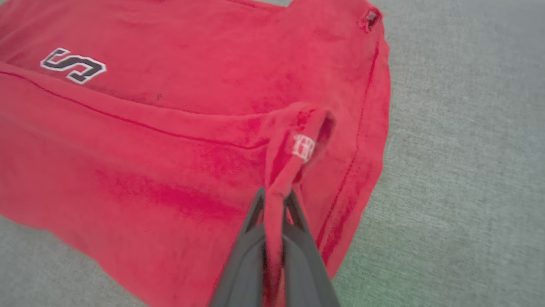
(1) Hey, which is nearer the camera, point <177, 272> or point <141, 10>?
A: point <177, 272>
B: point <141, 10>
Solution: A: point <177, 272>
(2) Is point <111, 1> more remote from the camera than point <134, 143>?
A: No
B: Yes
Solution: B: Yes
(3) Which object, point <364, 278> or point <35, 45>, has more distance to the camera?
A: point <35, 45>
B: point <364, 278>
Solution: A: point <35, 45>
